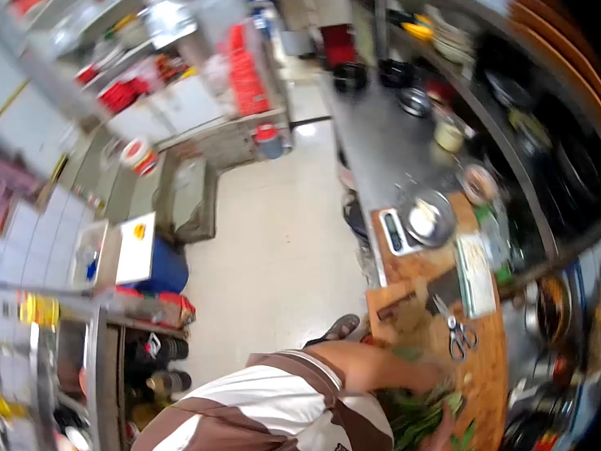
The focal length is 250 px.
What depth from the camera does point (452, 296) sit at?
21.84 inches

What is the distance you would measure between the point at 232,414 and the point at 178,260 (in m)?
1.651

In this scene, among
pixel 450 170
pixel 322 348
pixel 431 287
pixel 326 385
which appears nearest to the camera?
pixel 326 385

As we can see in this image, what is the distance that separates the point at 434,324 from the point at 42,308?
1.545 m

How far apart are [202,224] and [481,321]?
1.540 meters

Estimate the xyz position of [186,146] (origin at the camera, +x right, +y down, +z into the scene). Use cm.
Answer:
(-78.6, -57.2, 157.2)

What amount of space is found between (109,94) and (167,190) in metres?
0.818

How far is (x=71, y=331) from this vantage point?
0.779 metres

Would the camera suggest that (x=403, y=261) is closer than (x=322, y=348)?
No

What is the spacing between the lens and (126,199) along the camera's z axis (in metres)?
1.412

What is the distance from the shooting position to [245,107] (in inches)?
57.58

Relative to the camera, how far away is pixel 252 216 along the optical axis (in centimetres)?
165.7

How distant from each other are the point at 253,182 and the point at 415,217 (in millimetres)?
1355

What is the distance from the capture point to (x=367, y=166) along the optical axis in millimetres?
787

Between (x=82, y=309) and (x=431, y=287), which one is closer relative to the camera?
(x=431, y=287)

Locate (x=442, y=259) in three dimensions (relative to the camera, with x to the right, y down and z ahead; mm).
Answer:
(399, 88, 612)

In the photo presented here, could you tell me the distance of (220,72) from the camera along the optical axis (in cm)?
121.6

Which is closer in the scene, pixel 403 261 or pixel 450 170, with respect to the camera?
pixel 403 261

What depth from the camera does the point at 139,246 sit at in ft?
3.758

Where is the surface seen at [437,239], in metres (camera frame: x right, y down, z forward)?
(0.379, 0.033, 0.615)

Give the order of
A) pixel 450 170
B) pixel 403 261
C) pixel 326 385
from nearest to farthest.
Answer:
1. pixel 326 385
2. pixel 403 261
3. pixel 450 170

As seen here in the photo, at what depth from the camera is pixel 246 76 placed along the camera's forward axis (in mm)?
1265

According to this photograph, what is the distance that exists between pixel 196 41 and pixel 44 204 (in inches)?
50.52
